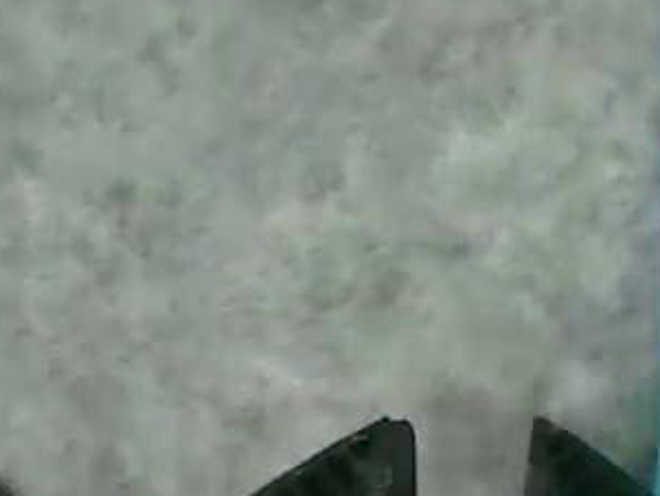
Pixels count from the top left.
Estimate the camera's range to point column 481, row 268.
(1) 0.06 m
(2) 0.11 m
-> (2) 0.11 m
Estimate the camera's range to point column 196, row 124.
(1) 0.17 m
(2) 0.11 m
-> (2) 0.11 m
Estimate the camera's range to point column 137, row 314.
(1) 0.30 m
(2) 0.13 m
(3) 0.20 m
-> (2) 0.13 m
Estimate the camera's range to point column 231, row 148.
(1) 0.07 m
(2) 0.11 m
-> (2) 0.11 m
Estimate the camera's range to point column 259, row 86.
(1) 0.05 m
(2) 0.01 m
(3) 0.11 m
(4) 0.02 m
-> (3) 0.11 m
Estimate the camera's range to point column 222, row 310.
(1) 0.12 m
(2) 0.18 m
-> (1) 0.12 m
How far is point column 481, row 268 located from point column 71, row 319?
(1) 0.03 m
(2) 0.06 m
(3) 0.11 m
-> (2) 0.06 m
